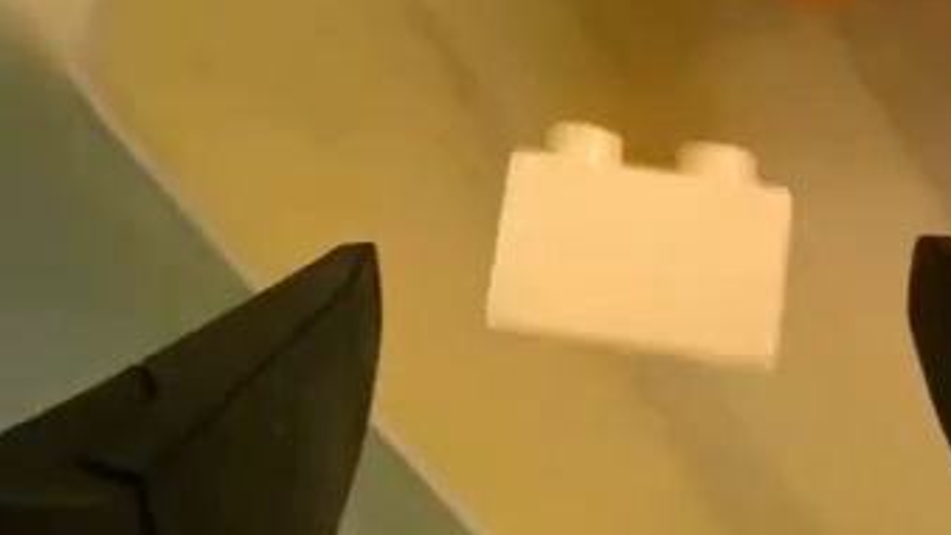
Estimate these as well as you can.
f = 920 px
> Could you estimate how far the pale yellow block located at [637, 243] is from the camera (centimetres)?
9.9 centimetres.
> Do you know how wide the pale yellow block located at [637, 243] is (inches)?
0.8 inches.
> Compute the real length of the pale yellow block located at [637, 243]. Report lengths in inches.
1.2 inches.
